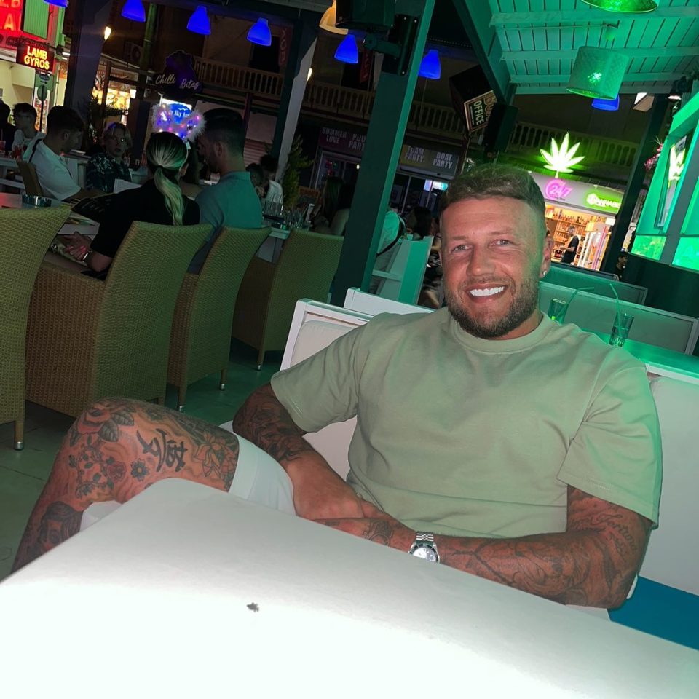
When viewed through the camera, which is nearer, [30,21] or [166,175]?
[166,175]

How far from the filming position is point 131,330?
2928 millimetres

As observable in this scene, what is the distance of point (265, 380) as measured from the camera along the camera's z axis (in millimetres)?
4387

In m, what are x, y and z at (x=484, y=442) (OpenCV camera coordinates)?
(0.27, 0.19, 1.45)

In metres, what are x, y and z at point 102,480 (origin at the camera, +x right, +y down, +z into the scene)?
(-0.46, 0.24, 1.32)

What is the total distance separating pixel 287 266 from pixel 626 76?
6613 mm

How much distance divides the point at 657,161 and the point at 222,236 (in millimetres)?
5969

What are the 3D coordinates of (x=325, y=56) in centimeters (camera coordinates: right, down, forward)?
(-60, -722, 1758)

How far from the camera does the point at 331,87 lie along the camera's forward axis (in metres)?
17.0

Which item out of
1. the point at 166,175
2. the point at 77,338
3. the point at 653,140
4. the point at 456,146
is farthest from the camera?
the point at 456,146

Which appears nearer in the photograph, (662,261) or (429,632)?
(429,632)

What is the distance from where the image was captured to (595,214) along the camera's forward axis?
16.6 meters

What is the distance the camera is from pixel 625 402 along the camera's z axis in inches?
55.8

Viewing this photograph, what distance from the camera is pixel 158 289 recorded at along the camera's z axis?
9.79 ft

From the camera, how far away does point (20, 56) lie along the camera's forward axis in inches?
497

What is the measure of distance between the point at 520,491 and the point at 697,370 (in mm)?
1061

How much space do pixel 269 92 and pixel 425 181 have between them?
437 centimetres

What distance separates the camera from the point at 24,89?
1775cm

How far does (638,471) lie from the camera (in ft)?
4.52

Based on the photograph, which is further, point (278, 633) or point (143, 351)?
point (143, 351)

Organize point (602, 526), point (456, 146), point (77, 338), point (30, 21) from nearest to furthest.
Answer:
point (602, 526) < point (77, 338) < point (30, 21) < point (456, 146)

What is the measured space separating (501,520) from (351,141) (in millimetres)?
16947

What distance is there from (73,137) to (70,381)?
343 cm
